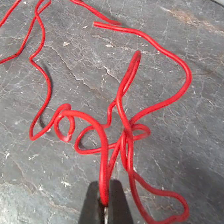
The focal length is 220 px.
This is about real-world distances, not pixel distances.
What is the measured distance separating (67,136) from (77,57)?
6.7cm

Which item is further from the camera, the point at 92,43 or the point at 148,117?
the point at 92,43

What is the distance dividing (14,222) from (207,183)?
0.129 meters

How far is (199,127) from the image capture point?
0.165 meters

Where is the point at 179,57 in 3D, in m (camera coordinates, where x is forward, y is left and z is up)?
(0.183, -0.056, 0.043)

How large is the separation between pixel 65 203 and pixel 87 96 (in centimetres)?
7.2

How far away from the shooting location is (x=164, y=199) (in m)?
0.155

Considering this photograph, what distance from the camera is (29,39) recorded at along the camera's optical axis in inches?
8.25

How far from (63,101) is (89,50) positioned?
0.050m

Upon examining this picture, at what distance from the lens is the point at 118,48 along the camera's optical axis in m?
0.194

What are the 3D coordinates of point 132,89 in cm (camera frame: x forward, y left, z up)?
(18.0, -1.6, 1.8)

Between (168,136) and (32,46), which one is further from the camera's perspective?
(32,46)

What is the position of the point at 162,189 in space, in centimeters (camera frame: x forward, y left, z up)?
(15.7, -3.3, -4.5)

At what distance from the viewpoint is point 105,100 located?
18.0 cm

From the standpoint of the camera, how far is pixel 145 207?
15.5cm

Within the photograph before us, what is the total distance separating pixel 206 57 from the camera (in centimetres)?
18.0

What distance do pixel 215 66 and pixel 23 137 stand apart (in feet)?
0.529

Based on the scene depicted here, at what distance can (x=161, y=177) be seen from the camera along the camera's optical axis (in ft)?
0.522

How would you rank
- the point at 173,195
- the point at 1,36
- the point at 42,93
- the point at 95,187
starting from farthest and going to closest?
the point at 1,36 > the point at 42,93 > the point at 173,195 > the point at 95,187

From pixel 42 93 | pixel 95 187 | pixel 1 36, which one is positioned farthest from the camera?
pixel 1 36

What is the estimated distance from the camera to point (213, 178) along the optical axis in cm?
15.5

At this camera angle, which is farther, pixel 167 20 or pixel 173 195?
pixel 167 20

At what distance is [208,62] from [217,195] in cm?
9.0
